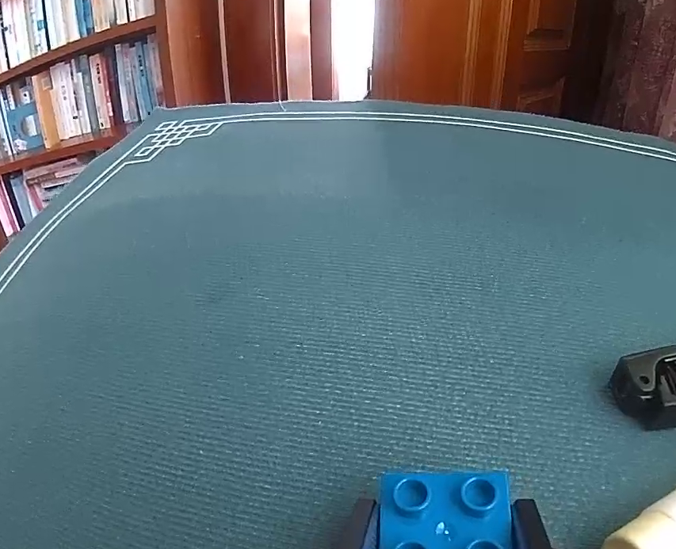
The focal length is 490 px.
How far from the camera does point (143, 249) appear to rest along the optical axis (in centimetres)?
25.4

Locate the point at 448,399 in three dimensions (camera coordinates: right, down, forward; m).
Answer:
(0.037, 0.041, 0.154)

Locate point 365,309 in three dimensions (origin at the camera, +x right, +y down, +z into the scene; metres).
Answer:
(0.011, 0.014, 0.195)

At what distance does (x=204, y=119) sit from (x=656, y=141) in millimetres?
398

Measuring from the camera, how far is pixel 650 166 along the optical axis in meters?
0.306

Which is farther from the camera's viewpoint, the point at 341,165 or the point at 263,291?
the point at 341,165

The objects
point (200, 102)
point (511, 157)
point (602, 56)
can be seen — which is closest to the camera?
point (511, 157)

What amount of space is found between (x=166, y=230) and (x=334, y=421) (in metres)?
0.168

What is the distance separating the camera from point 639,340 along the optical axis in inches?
6.61

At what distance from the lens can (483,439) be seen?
14.0cm

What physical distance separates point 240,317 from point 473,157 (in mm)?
191

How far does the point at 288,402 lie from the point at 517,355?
8.4 centimetres

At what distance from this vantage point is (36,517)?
133 millimetres

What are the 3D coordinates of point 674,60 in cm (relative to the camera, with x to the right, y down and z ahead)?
(37.6, -29.2, 44.9)

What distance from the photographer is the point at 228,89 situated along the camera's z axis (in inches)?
45.20

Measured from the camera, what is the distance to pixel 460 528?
9.5 centimetres

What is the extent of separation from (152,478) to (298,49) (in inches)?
48.57

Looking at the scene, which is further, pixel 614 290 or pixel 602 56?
pixel 602 56

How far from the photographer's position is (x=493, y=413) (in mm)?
148

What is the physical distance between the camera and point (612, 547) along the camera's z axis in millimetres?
93

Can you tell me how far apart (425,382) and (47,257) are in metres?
0.249

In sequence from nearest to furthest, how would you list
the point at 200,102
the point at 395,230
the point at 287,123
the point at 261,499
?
the point at 261,499 < the point at 395,230 < the point at 287,123 < the point at 200,102

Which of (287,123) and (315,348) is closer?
(315,348)
